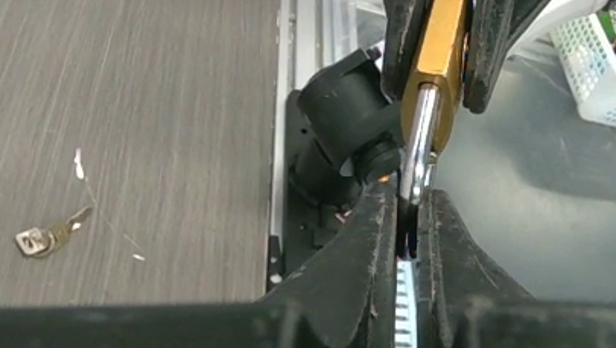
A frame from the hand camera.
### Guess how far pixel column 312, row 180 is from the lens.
56.3 centimeters

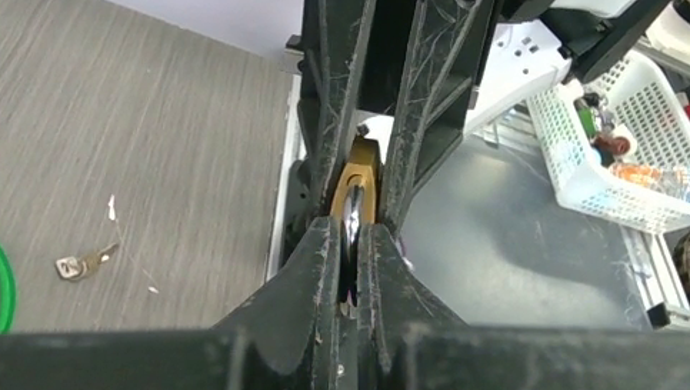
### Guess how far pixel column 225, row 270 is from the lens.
58.6 centimeters

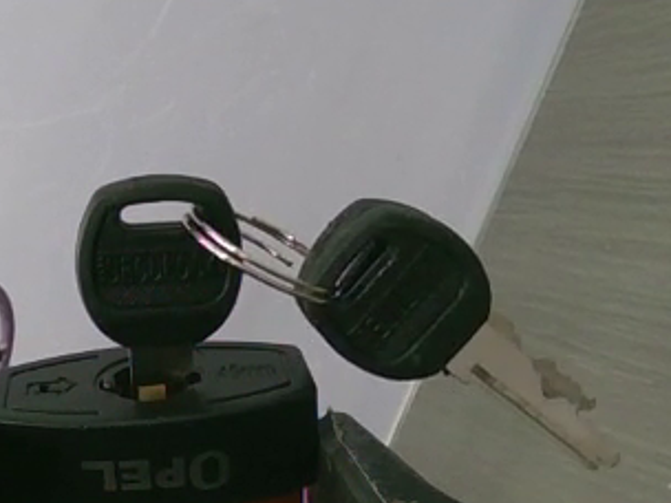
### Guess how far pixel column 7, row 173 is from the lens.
71.5 centimeters

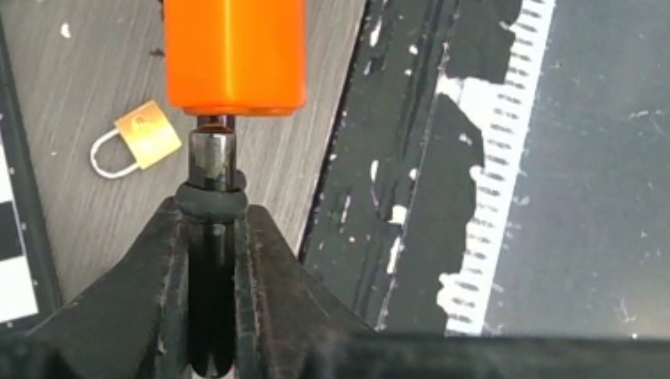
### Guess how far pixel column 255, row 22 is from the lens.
12.7 centimeters

